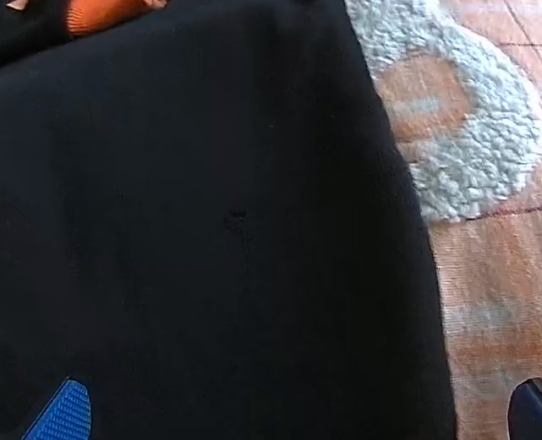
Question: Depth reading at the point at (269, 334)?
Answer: Approx. 137mm.

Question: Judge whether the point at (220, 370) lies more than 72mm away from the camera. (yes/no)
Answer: Yes.

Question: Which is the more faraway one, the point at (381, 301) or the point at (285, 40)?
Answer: The point at (285, 40).

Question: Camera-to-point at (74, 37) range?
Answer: Approx. 252mm.

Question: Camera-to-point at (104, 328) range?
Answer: Approx. 148mm.

